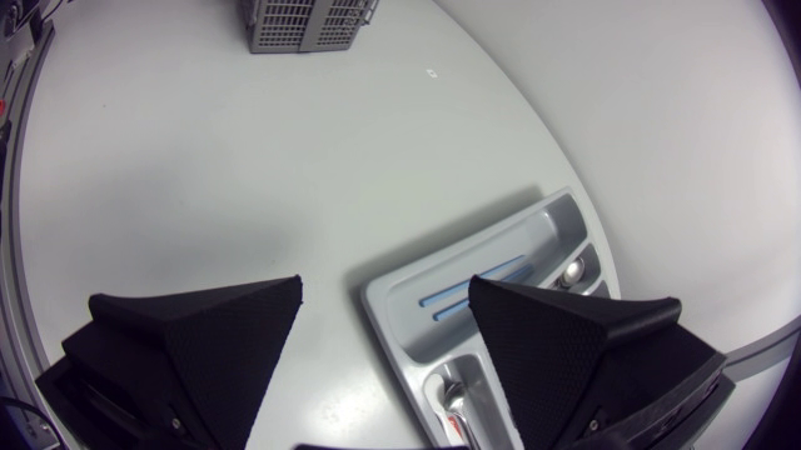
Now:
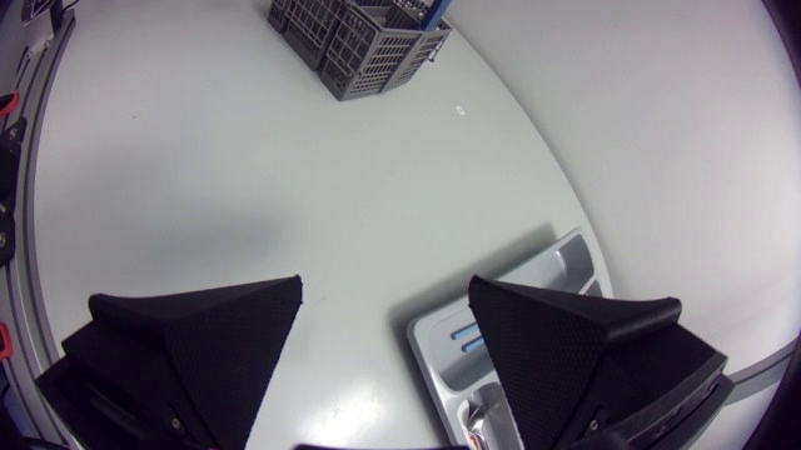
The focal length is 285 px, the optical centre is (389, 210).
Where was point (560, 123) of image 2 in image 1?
[543, 82]
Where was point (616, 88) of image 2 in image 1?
[599, 42]
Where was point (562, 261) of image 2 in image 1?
[552, 224]
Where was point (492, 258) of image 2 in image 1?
[469, 217]
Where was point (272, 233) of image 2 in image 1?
[220, 197]
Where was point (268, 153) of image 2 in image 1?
[220, 121]
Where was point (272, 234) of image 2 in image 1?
[220, 198]
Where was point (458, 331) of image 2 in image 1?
[427, 298]
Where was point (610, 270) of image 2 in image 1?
[608, 236]
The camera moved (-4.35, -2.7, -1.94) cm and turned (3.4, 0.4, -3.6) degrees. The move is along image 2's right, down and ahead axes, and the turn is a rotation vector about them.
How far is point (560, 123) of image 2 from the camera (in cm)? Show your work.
In image 1: (543, 82)
Lens distortion: too large to triangulate
Estimated depth ~ 56.4 cm
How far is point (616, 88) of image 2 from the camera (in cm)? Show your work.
In image 1: (599, 42)
Lens distortion: too large to triangulate
Estimated depth ~ 42.3 cm
